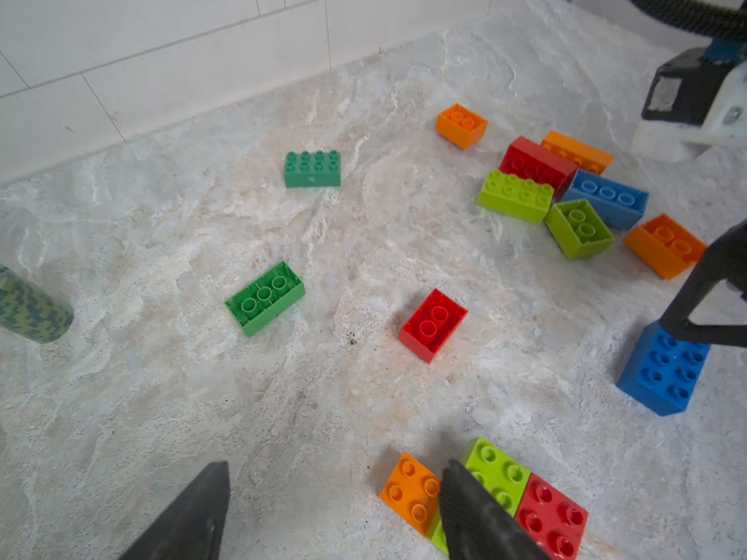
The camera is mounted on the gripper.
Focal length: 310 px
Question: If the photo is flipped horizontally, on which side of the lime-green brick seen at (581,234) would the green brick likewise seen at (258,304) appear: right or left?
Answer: Right.

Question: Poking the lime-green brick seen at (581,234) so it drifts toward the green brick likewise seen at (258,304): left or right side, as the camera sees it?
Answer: Right.

